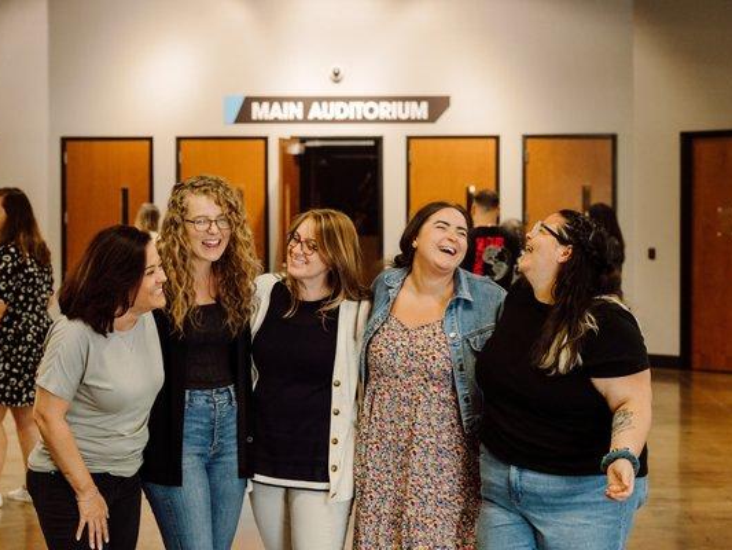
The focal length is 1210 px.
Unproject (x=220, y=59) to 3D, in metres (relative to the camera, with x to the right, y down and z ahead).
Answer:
(-1.57, -2.31, 13.04)

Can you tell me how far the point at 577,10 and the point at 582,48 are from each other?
1.35 ft

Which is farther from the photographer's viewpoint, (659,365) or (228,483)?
(659,365)

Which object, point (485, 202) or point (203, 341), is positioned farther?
point (485, 202)

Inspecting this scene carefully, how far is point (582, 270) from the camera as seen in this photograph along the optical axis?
11.1ft

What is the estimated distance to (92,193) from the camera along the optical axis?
43.5 feet

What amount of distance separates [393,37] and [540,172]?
7.03 ft

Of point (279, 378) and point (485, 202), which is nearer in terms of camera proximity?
point (279, 378)

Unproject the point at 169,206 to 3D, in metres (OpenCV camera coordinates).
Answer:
(-0.63, -0.22, 3.90)

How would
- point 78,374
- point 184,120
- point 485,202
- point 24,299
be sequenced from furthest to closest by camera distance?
point 184,120
point 485,202
point 24,299
point 78,374

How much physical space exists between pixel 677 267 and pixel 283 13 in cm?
504

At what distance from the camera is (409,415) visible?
12.0 feet

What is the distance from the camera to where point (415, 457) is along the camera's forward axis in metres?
3.65

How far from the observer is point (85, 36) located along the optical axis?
1304cm

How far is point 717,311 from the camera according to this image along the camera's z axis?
13.0 meters

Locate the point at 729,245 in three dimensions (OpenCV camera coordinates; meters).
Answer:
(3.84, -0.31, 12.89)

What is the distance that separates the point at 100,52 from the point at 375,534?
33.8 feet

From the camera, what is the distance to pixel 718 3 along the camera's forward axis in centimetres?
1270

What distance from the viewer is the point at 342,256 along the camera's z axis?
385 cm

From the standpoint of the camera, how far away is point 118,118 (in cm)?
1316

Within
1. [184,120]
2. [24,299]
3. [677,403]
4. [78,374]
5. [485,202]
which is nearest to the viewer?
[78,374]

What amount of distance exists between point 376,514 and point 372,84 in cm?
966

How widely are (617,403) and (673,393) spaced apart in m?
8.46
